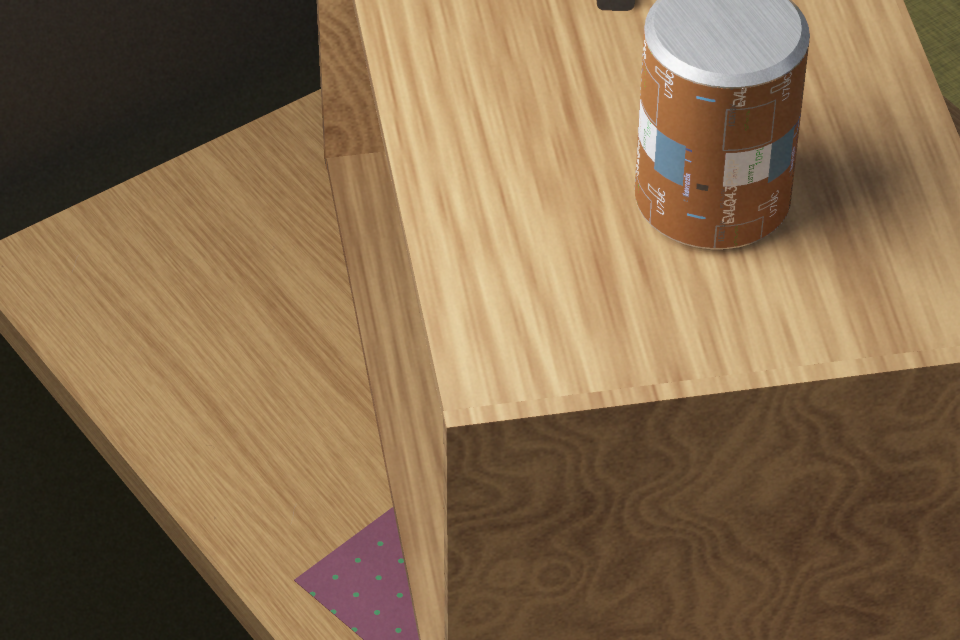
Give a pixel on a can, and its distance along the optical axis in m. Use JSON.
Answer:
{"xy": [719, 118], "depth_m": 1.303}

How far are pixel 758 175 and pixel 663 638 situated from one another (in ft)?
0.809

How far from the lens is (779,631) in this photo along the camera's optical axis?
1448 mm

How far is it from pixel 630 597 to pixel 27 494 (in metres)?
0.710

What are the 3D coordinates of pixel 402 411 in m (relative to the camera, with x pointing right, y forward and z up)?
(-0.044, 1.672, -0.052)

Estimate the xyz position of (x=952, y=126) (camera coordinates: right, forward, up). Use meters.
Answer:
(0.230, 1.427, 0.094)

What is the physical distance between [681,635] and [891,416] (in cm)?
17.1

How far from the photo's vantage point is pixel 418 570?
1594mm

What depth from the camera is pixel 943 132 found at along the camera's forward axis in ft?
4.672

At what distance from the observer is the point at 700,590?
55.60 inches

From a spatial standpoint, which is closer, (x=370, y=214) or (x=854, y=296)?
(x=854, y=296)

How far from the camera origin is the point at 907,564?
4.677ft

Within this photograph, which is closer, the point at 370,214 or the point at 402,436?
the point at 402,436

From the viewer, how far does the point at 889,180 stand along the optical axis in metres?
1.401

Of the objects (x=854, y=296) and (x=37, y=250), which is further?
(x=37, y=250)

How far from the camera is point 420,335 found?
67.40 inches

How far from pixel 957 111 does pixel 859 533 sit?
0.528 m

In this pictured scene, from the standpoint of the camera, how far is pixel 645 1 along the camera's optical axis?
148.9 centimetres
